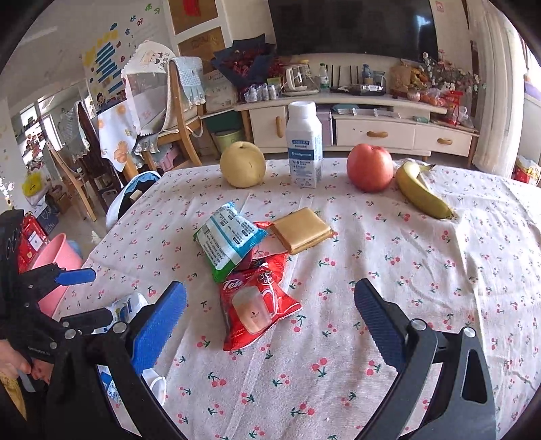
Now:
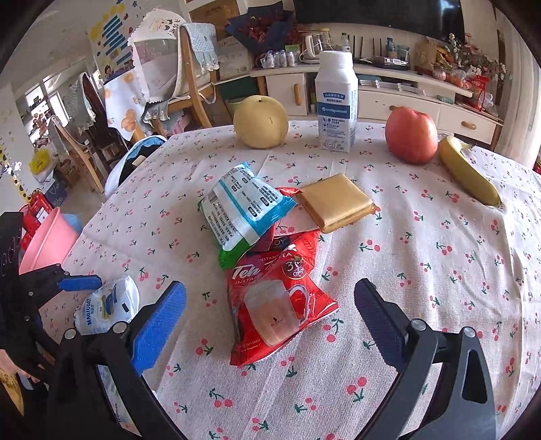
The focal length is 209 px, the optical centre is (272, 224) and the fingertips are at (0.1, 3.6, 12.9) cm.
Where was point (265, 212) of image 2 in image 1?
[245, 241]
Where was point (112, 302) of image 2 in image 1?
[126, 312]
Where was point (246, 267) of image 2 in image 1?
[233, 281]
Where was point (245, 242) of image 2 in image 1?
[232, 262]
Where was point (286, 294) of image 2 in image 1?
[260, 295]
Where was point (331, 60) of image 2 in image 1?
[297, 112]
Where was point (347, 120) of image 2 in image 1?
[312, 161]
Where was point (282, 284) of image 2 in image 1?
[257, 288]
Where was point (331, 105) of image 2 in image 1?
[298, 150]
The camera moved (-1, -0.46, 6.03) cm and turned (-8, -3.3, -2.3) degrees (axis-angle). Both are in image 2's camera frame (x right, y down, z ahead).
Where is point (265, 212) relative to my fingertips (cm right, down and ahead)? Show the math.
Match in image 1: (245, 241)
Lens distortion: small
Corrected for the turn = (245, 241) rotated by (8, 3.3, 2.3) degrees = (257, 211)
Disparity in x = 257 - 265 = -8 px, too small to triangulate
Estimated depth: about 15.3 cm
Right of the camera = (x - centre x) * depth / focal length = (265 - 272) * 15.3 / 209 = -0.5 cm
Down from the camera = (y - centre y) * depth / focal length = (212 - 224) * 15.3 / 209 = -0.9 cm
From the fingertips = (right, down, depth) - fingertips = (-0.5, -0.9, 15.3) - (0.1, 3.6, 12.9) = (-0.6, -4.5, 2.4) cm
Between the fingers? no
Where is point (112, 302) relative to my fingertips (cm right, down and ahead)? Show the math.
Match in image 1: (126, 312)
Lens distortion: too large to triangulate
Estimated depth: about 14.2 cm
Right of the camera: about -15.0 cm
Down from the camera: about 7.3 cm
From the fingertips = (right, down, depth) - fingertips = (-15.0, 7.3, 14.2) - (0.1, 3.6, 12.9) = (-15.1, 3.7, 1.3) cm
Between the fingers? no
